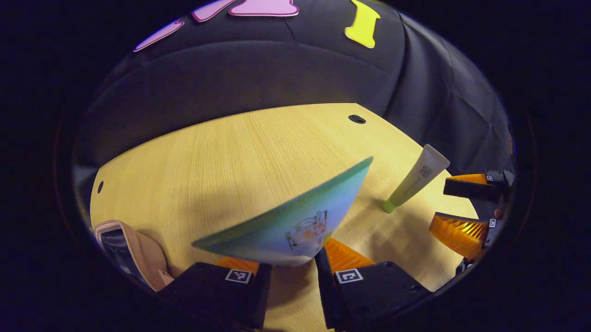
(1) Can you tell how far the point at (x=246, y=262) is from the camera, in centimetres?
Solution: 8.3 centimetres.
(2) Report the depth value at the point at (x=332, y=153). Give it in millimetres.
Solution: 267 millimetres.
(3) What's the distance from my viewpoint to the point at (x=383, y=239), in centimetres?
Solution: 15.3 centimetres.
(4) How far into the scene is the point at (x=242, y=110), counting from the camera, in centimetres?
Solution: 34.0 centimetres.
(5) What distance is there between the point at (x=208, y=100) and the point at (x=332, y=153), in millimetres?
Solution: 310 millimetres.
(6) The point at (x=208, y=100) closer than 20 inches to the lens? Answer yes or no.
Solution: Yes.
